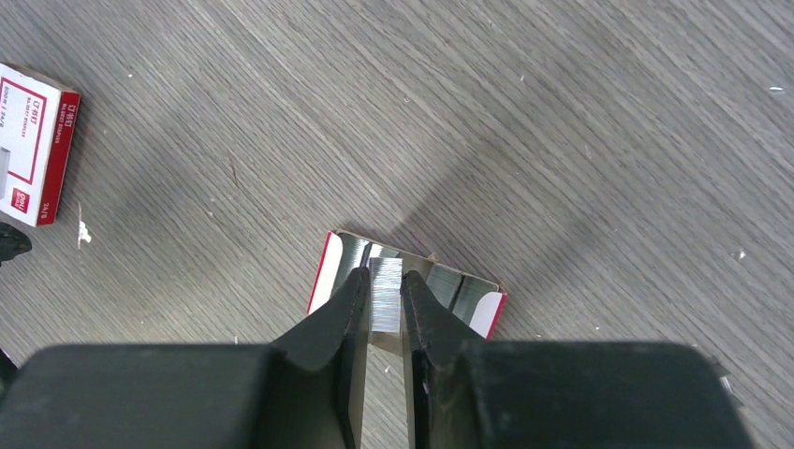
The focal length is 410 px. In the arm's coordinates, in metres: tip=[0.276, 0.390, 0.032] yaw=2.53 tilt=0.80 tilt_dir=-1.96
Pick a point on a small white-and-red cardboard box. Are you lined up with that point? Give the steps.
Small white-and-red cardboard box: pixel (472, 296)
Spot straight below the gripper: (385, 276)
Offset right in the picture ~ 0.032 m
Offset up in the picture ~ -0.008 m
Picture right, in the arm's axes = (cos(yaw), sin(yaw)) = (cos(2.53), sin(2.53)) = (-0.819, 0.574)
Picture up, in the arm's axes = (-sin(yaw), cos(yaw)) = (-0.574, -0.819)
Move = offset right * picture right + offset up * picture up = 0.032 * (-0.819, 0.574) + (-0.008) * (-0.574, -0.819) = (-0.022, 0.025) m
New position = tip + move = (0.276, 0.390) + (-0.022, 0.025) = (0.254, 0.415) m
Distance to move = sqrt((-0.022)**2 + 0.025**2) = 0.033 m
Lined up (within 0.02 m)? 0.033 >= 0.02, so no
